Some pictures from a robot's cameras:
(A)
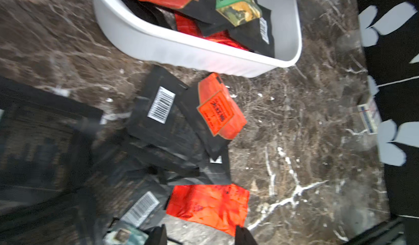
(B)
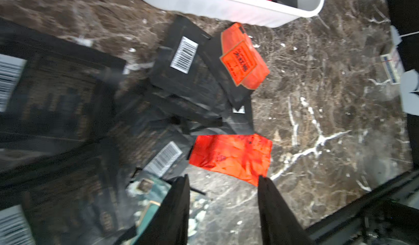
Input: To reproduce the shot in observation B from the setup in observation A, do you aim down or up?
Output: Down.
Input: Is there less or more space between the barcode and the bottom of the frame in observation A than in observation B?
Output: Less.
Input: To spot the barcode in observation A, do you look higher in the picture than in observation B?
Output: No.
